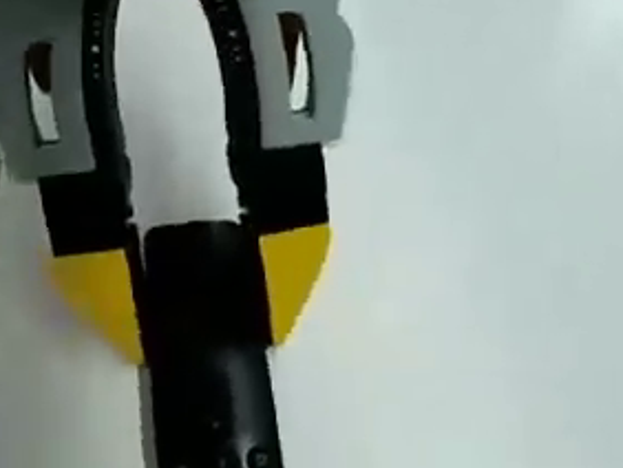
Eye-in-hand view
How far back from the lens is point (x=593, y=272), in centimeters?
20.8 cm
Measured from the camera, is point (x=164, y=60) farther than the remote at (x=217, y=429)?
yes
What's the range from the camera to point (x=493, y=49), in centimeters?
30.3 cm
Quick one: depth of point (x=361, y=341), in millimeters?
165 mm
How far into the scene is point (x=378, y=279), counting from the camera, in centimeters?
18.0 cm
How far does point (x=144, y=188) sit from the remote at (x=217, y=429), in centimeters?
10.4 cm
